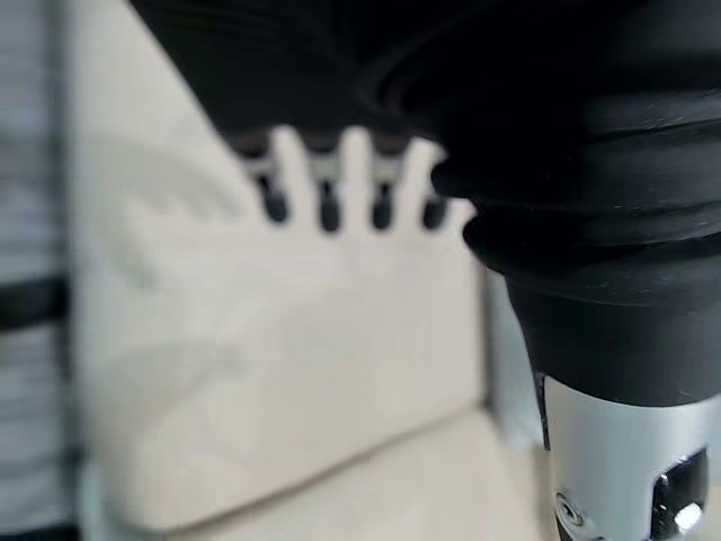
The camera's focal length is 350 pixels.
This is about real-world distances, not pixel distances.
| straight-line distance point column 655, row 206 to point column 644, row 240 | 0.7 centimetres. |
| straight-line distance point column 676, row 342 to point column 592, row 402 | 2.7 centimetres. |
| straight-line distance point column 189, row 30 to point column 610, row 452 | 14.4 centimetres. |
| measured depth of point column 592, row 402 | 9.8 centimetres. |
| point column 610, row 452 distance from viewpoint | 10.0 centimetres. |
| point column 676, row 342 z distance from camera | 8.1 centimetres. |
